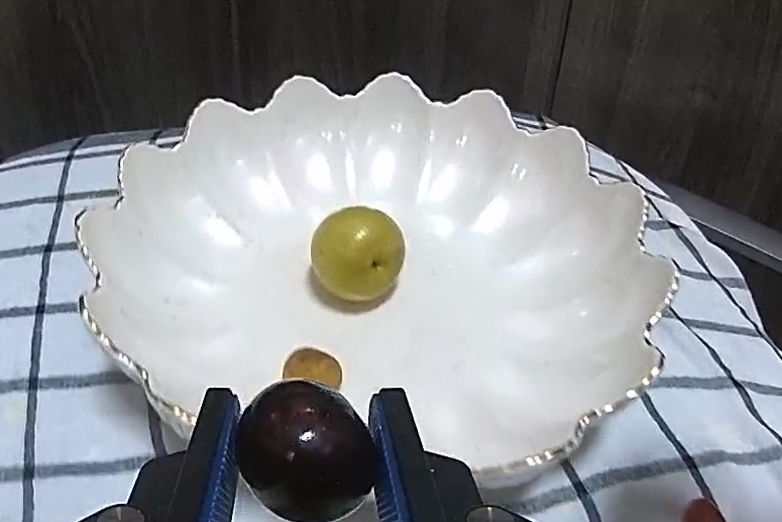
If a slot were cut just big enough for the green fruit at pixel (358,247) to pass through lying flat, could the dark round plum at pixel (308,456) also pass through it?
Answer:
yes
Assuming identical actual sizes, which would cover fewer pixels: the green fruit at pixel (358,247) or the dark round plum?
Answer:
the green fruit
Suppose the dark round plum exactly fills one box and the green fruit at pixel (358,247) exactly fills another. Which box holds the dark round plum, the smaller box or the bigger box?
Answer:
the smaller box
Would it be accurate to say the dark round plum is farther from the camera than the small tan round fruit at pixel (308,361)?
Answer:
no
